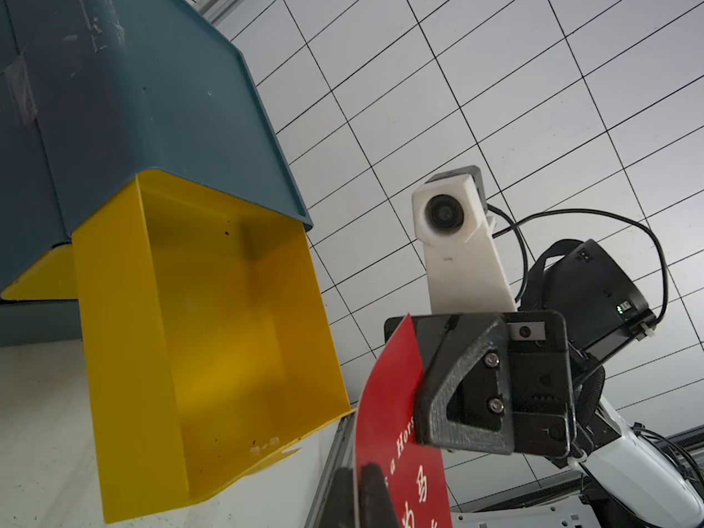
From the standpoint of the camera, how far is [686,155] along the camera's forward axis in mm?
572

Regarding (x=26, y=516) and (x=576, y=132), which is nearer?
(x=26, y=516)

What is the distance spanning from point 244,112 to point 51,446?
0.305 m

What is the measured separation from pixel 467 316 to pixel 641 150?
572 mm

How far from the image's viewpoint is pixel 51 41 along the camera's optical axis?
226mm

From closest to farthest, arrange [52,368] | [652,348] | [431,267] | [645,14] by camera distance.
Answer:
[431,267]
[52,368]
[645,14]
[652,348]

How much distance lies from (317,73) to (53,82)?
18.98 inches

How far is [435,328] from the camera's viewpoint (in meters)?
0.196

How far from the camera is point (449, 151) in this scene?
0.632 meters

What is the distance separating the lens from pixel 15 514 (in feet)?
0.835

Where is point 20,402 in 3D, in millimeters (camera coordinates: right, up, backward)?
(-258, -101, -285)

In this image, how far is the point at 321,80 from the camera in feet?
2.112

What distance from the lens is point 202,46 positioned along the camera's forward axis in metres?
0.326

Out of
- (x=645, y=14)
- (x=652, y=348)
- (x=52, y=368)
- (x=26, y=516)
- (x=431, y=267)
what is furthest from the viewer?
(x=652, y=348)

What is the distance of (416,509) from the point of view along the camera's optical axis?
13.2 cm

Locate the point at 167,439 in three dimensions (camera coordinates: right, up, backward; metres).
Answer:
(-0.084, -0.075, -0.168)

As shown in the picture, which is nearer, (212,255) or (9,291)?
(9,291)

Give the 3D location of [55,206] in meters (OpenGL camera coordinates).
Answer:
(-0.173, 0.031, -0.215)

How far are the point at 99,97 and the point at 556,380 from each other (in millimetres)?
285

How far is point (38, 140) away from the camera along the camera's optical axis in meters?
0.225

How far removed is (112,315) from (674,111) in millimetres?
744

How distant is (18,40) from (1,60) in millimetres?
20

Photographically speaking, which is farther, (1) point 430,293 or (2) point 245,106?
(2) point 245,106
